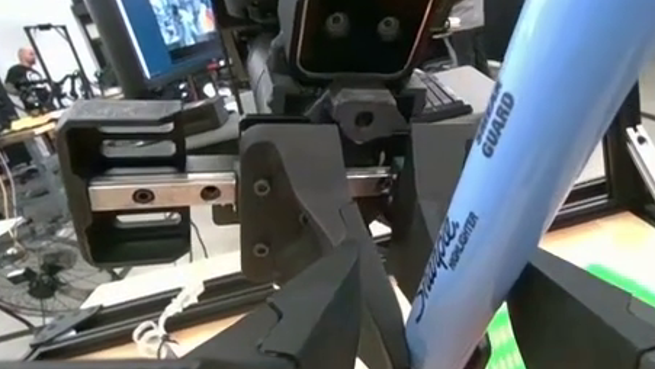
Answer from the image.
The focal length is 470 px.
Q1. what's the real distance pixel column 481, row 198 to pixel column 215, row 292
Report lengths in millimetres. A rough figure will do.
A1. 580 millimetres

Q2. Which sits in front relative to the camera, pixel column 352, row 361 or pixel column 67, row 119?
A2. pixel column 352, row 361

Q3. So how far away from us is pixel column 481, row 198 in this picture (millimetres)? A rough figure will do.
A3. 71 millimetres

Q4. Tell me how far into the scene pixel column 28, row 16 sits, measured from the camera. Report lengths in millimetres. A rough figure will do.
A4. 4815 millimetres

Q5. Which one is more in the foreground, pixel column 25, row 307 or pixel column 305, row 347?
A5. pixel column 305, row 347

